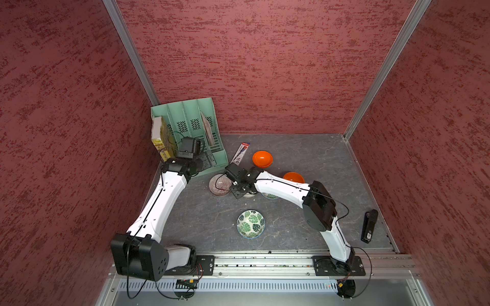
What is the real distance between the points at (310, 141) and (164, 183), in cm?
95.3
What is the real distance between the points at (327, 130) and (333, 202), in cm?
79.5
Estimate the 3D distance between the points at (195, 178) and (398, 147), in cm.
101.0
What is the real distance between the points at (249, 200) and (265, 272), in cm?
31.6
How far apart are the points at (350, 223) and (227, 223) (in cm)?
57.9
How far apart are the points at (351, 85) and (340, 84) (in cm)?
5.9
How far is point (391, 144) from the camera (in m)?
0.891
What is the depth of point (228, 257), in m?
0.785
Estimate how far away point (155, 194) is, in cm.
47.3
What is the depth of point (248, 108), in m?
1.115
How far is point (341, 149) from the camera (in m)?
1.171
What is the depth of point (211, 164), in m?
0.742
